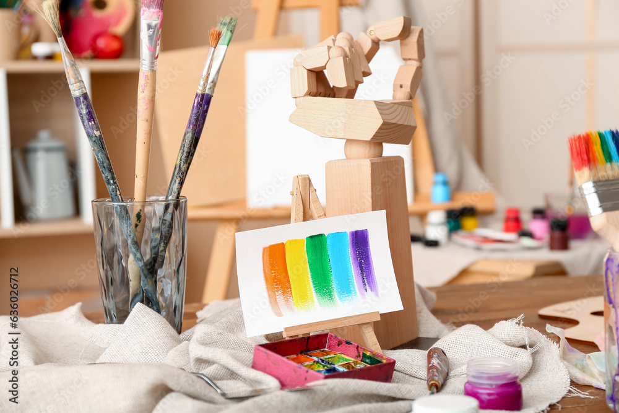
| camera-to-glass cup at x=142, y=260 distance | 82.8 centimetres. |
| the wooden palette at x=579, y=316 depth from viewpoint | 94.2 centimetres. |
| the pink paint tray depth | 75.5 centimetres. |
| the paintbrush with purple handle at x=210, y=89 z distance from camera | 85.5 centimetres. |
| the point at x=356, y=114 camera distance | 84.1 centimetres. |
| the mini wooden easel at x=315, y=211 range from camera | 83.5 centimetres. |
